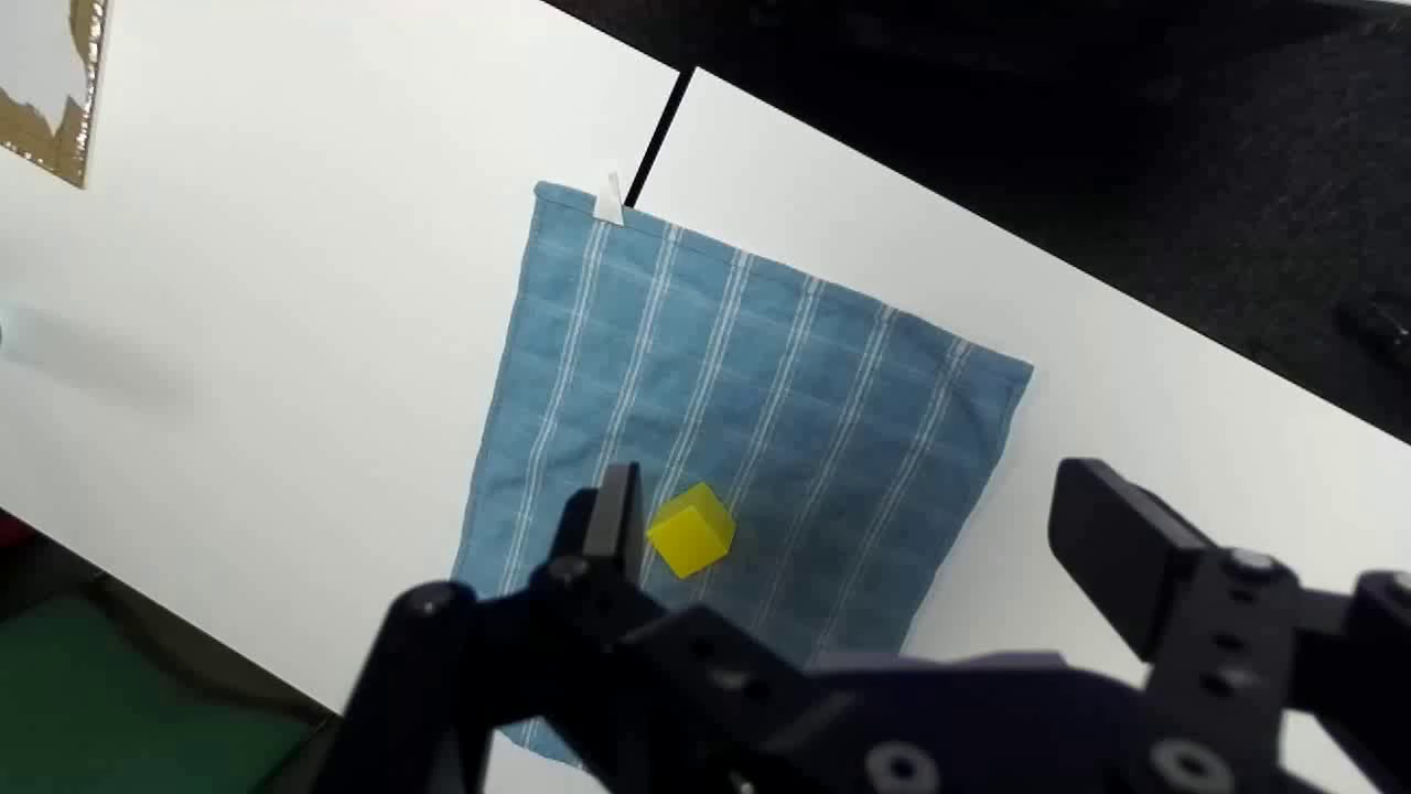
Prompt: From this photo, how wide is the yellow block?
Response: 63 mm

Prompt: Measure the yellow block located at column 692, row 525 to the blue towel located at column 698, row 362, straight line.
Response: 130 mm

